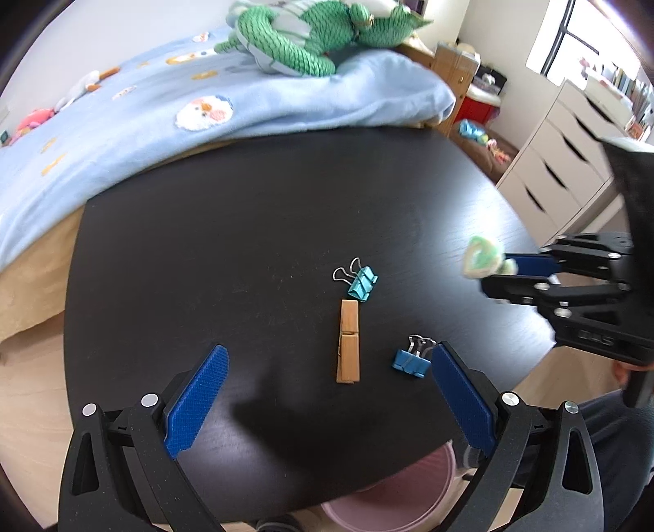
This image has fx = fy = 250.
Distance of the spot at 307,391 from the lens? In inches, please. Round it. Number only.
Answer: 6
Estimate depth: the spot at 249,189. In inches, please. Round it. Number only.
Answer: 10
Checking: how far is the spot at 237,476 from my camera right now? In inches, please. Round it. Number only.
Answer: 5
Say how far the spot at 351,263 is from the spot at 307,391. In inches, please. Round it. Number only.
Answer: 4
